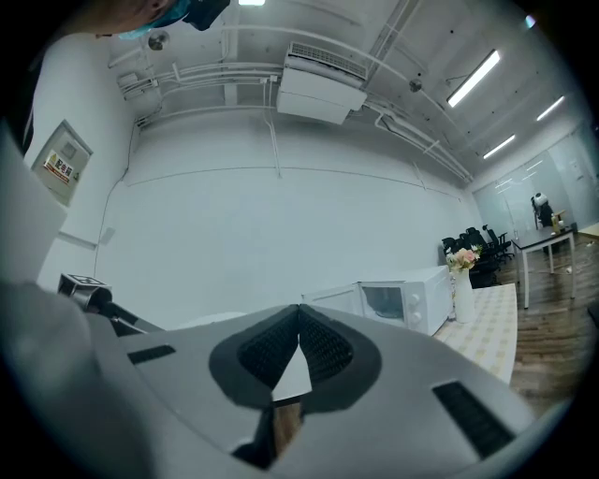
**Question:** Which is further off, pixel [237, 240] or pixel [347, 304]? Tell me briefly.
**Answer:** pixel [237, 240]

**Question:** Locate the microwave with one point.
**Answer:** [401, 297]

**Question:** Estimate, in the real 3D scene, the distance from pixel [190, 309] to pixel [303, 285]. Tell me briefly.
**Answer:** Approximately 0.862 m.

